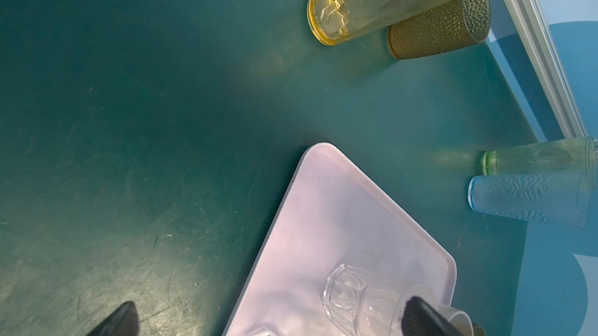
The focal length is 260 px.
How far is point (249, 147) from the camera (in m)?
0.25
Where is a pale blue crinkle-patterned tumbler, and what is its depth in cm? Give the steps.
Pixel: (548, 199)
Opposite edges: (525, 220), (532, 174)
Span in the image = √((532 - 525)² + (220 - 174)²) = 47 px
Physical span ≈ 7.1 cm
Depth = focal length × physical span / span in the image = 260 × 7.1 / 47 = 39.3 cm
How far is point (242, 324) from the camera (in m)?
0.24
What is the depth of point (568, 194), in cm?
38.6
